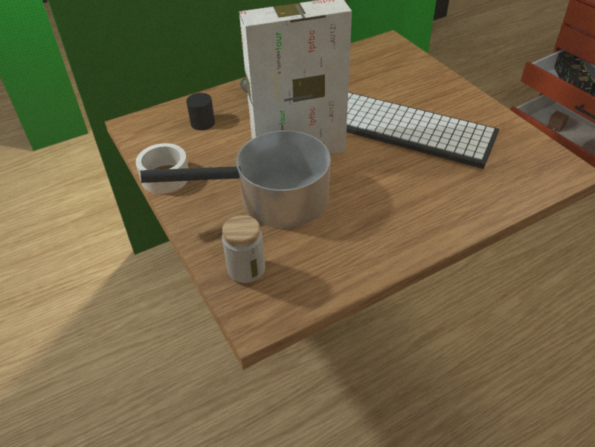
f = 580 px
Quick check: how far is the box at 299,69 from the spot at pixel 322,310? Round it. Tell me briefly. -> Somewhere around 43 cm.
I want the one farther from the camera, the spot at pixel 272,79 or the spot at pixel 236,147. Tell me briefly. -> The spot at pixel 236,147.
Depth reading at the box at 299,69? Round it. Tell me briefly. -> I'd estimate 104 cm.
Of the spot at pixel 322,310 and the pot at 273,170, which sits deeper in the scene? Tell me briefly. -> The pot at 273,170, it's more distant.
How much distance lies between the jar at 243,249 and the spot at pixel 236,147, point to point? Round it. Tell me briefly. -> About 38 cm.
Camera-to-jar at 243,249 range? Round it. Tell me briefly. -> Roughly 90 cm.
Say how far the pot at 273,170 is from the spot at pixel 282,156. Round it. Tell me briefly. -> About 4 cm apart.
